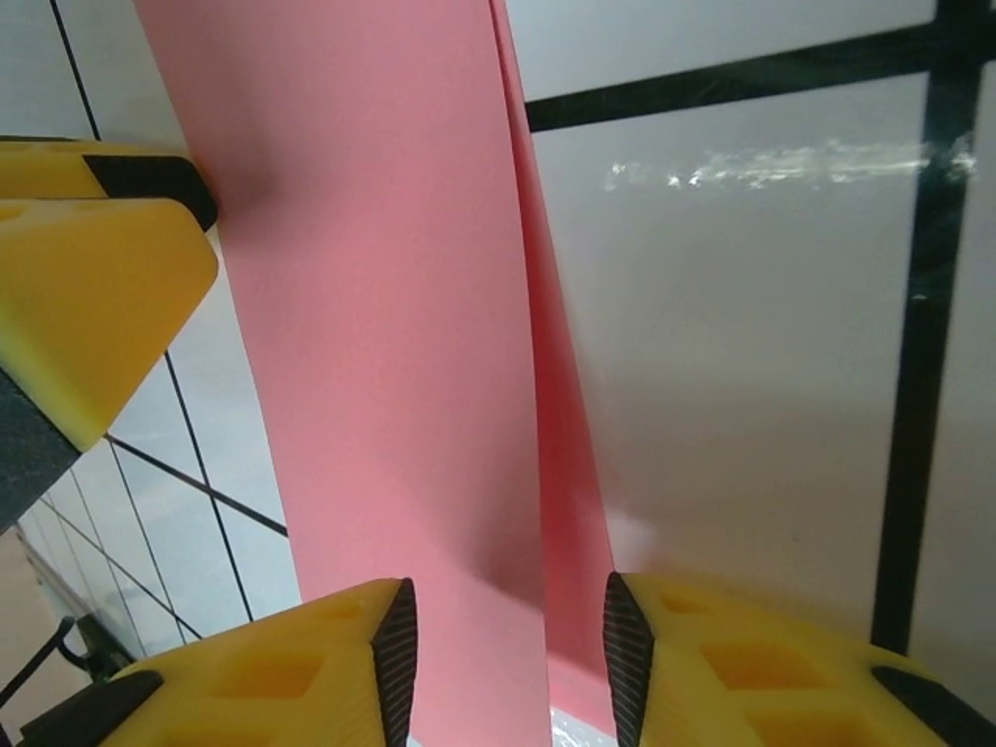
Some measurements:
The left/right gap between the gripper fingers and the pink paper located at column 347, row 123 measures 0.028 meters to the left.
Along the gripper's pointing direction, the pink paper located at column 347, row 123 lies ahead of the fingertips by 0.046 meters.
